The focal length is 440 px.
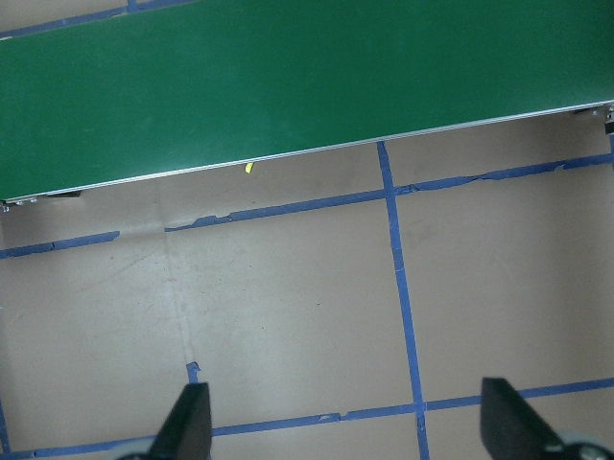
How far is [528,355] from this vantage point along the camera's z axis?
1.578 feet

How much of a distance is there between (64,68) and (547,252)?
51.6 cm

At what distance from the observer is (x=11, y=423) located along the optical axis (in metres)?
0.517

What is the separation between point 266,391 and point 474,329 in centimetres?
24.0

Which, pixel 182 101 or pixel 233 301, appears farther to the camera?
pixel 233 301

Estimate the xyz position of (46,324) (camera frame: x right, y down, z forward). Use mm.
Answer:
(-303, 109, 507)

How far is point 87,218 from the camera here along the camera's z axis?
0.496 metres

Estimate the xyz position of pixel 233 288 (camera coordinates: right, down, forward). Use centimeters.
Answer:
(-8.6, 6.6, 49.3)

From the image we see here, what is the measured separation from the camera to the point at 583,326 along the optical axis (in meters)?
0.476

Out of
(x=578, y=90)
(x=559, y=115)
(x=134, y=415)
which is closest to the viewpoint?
(x=578, y=90)

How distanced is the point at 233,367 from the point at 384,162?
0.282m

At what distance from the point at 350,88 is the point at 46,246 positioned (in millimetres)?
379

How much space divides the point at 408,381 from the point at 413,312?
0.255 feet

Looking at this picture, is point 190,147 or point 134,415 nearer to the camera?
point 190,147

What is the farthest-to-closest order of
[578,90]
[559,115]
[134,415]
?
[134,415]
[559,115]
[578,90]

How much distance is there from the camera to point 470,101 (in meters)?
0.395

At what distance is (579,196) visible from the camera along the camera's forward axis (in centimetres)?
46.7

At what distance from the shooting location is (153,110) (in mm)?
411

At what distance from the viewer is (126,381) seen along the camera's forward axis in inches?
19.94

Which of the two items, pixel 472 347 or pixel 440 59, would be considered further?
pixel 472 347

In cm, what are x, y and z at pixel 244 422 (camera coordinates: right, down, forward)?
(-7.6, 21.9, 50.3)

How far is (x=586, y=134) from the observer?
46.3 centimetres

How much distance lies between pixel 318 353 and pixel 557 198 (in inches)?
12.01
